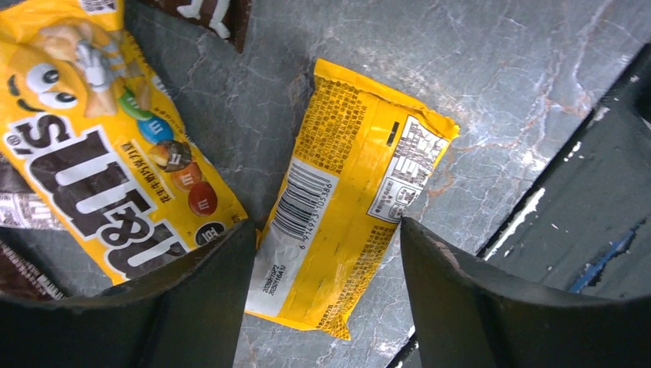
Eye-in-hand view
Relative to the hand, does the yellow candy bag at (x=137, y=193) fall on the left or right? Left
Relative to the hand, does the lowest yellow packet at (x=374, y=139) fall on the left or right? Right
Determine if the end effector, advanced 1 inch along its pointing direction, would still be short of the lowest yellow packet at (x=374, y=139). No
